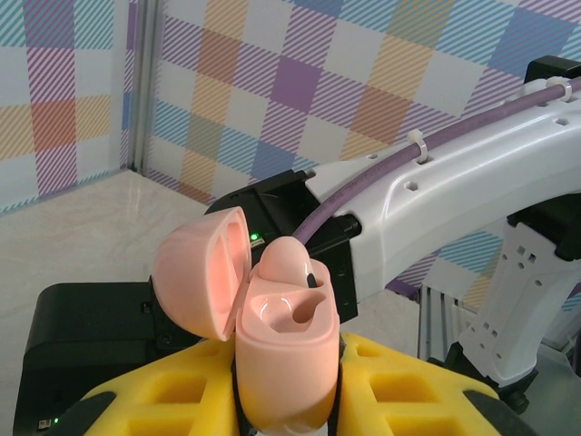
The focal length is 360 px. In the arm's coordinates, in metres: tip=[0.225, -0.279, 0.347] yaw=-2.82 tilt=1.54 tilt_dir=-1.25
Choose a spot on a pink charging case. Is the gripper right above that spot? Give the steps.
Pink charging case: at (285, 320)
Where the gripper would land: (288, 354)
Error right in the image ≈ -0.006 m
Error up in the image ≈ -0.008 m, ignoring height (the point only appears above the landing spot because of the viewpoint)
Image right, in the arm's axes = (cos(yaw), sin(yaw)) = (cos(-2.82), sin(-2.82)) = (-0.949, -0.316)
Image up, in the arm's axes = (-sin(yaw), cos(yaw)) = (0.316, -0.949)
Move = error right × image right + error up × image up = -0.006 × (-0.949, -0.316) + (-0.008) × (0.316, -0.949) = (0.003, 0.009) m
Goal = tip + move = (0.225, -0.279) + (0.003, 0.009) = (0.228, -0.270) m
Distance to move = √(0.003² + 0.009²) = 0.009 m
Lined up (within 0.02 m)? 0.009 < 0.02, so yes
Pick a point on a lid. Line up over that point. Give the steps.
Lid: at (202, 263)
Where the gripper would land: (288, 354)
Error right in the image ≈ -0.025 m
Error up in the image ≈ -0.014 m, ignoring height (the point only appears above the landing spot because of the viewpoint)
Image right, in the arm's axes = (cos(yaw), sin(yaw)) = (cos(-2.82), sin(-2.82)) = (-0.949, -0.316)
Image up, in the arm's axes = (-sin(yaw), cos(yaw)) = (0.316, -0.949)
Move = error right × image right + error up × image up = -0.025 × (-0.949, -0.316) + (-0.014) × (0.316, -0.949) = (0.019, 0.021) m
Goal = tip + move = (0.225, -0.279) + (0.019, 0.021) = (0.244, -0.258) m
Distance to move = √(0.019² + 0.021²) = 0.028 m
Lined up to begin with (within 0.02 m)? 0.028 ≥ 0.02, so no
